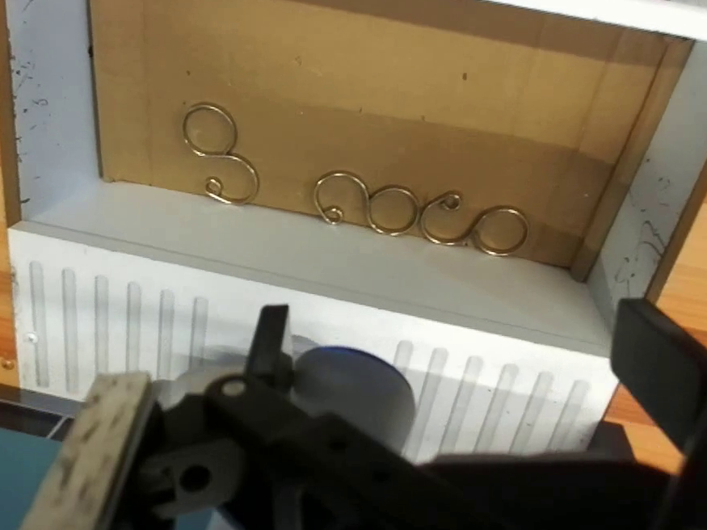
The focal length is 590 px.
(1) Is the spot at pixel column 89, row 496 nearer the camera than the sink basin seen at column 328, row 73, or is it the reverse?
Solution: the spot at pixel column 89, row 496
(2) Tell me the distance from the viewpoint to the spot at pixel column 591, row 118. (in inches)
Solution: 13.3 in
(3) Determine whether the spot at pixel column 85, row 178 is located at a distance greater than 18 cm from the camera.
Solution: yep
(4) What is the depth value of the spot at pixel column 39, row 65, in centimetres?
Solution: 33.2 cm
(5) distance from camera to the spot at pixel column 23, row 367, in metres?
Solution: 0.369 m
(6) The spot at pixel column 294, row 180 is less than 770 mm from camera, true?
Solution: yep
